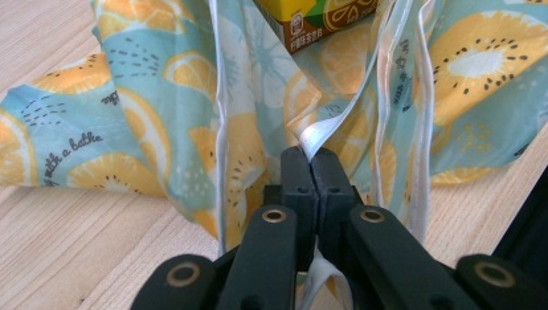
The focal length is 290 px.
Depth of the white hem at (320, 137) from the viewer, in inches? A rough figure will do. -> roughly 4 in
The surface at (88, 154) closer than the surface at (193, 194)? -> no
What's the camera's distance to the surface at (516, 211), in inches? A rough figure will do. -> roughly 5 in
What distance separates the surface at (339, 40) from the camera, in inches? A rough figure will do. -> roughly 6 in
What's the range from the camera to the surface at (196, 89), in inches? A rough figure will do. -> roughly 5 in
